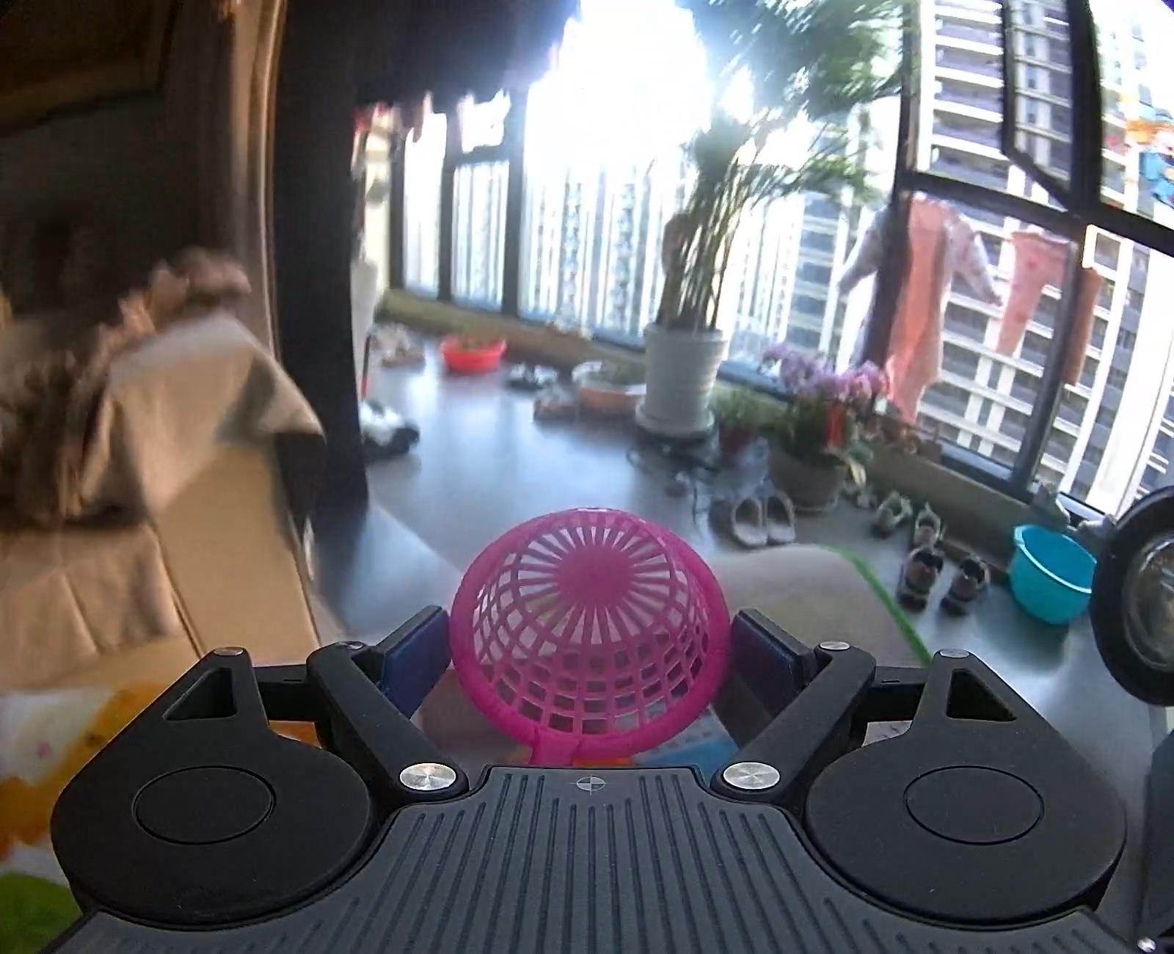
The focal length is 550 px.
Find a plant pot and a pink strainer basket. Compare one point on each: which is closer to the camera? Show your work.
Plant pot: pixel (682, 362), depth: about 183.2 cm
Pink strainer basket: pixel (548, 624), depth: about 12.9 cm
Depths: 12.9 < 183.2
Closer to the camera: pink strainer basket
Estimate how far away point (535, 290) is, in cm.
281.8
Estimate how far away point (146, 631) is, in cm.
58.8
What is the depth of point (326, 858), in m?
0.043
